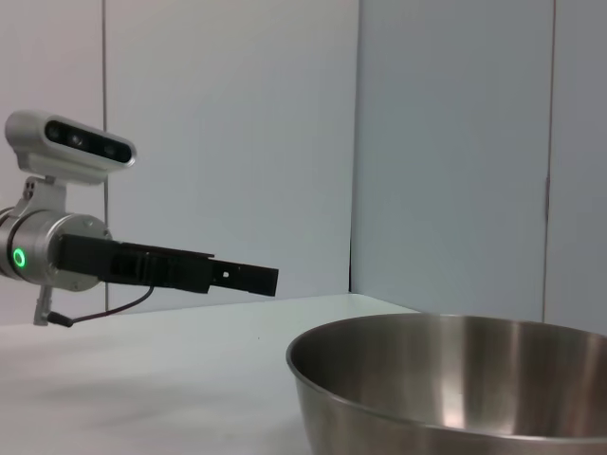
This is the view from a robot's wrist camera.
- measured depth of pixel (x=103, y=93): 78 cm
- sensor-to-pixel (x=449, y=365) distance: 43 cm
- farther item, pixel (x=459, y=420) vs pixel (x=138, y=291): pixel (x=138, y=291)
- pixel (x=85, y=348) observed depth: 65 cm
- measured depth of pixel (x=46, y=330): 73 cm
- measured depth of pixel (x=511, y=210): 73 cm
